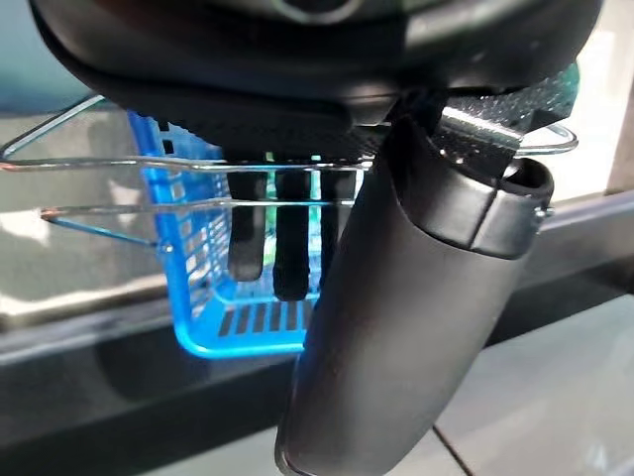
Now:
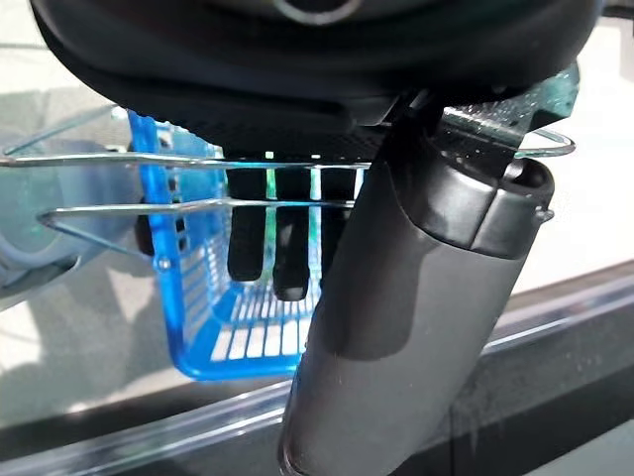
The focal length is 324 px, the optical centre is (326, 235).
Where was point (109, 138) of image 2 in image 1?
hidden
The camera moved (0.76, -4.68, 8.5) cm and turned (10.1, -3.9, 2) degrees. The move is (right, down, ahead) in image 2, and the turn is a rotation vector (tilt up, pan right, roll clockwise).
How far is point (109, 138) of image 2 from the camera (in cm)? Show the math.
In image 1: hidden, so can't triangulate
Estimated depth ~ 48.7 cm
